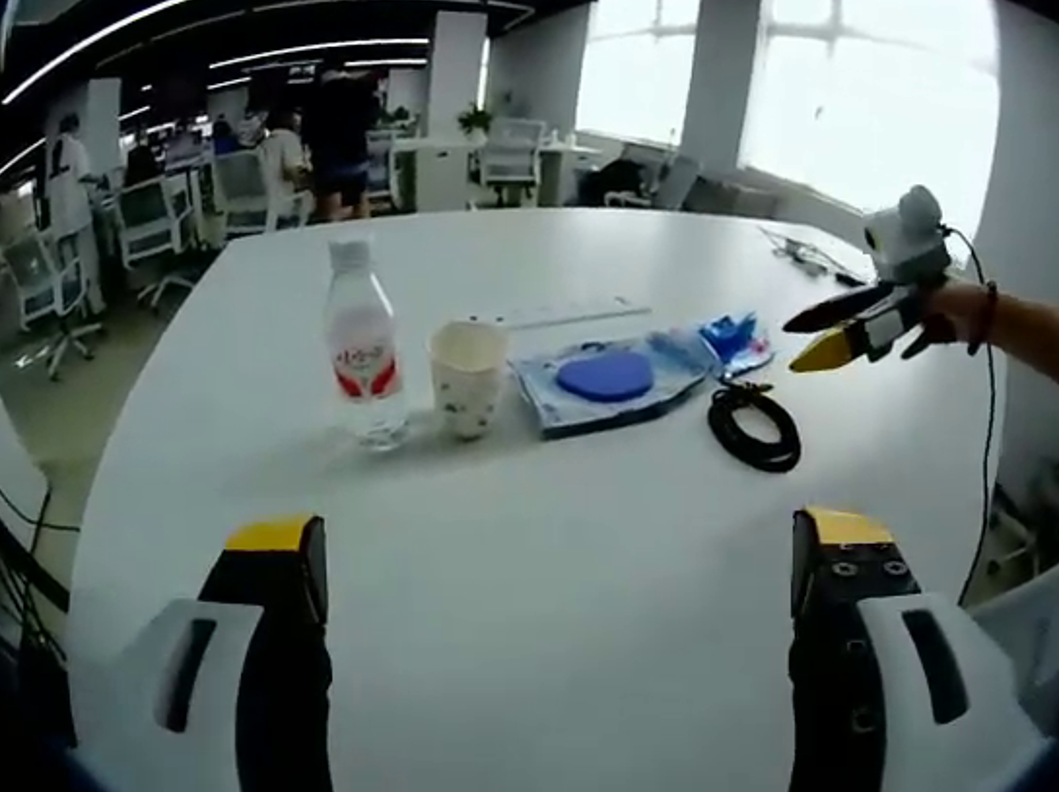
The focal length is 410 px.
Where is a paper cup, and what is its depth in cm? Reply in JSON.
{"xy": [467, 379], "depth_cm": 29.9}
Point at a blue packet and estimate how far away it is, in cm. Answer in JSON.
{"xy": [733, 338], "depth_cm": 50.0}
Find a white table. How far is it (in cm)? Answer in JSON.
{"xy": [527, 585], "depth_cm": 23.4}
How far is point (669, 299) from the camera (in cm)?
63.8
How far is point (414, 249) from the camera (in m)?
0.733
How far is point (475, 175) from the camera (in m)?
3.081
